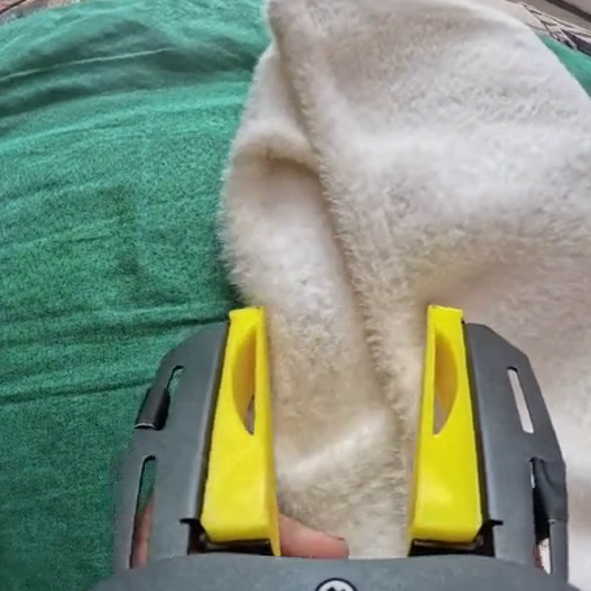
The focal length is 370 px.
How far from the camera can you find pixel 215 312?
0.185 meters

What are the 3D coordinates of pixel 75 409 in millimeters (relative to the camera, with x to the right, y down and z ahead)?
(-111, 54, 161)

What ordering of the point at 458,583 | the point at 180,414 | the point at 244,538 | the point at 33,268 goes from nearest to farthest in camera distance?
the point at 458,583 → the point at 244,538 → the point at 180,414 → the point at 33,268

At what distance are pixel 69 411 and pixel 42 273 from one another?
0.082 meters

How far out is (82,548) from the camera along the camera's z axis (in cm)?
13.4

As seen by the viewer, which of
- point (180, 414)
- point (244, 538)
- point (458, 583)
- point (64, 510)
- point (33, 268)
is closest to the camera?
point (458, 583)

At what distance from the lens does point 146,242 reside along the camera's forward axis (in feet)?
0.660

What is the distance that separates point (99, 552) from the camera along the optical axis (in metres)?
0.134

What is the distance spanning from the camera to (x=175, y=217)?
0.209 metres

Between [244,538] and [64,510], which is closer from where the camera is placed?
[244,538]

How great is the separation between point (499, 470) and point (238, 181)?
0.592ft

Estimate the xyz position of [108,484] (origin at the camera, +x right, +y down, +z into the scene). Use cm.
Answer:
(-9.1, 8.6, 14.8)

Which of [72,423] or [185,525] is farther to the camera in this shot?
[72,423]

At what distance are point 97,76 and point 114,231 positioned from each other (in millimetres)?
178

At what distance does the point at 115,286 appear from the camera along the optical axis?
0.622 feet

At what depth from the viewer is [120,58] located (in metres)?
0.273

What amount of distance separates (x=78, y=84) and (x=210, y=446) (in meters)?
0.334

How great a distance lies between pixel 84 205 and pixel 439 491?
239 mm

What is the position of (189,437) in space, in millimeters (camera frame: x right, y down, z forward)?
(-25, 32, 79)

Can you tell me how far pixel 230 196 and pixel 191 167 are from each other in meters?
0.053

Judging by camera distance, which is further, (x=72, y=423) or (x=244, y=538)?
(x=72, y=423)

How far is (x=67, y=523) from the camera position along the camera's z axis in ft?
0.452

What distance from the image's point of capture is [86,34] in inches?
10.58
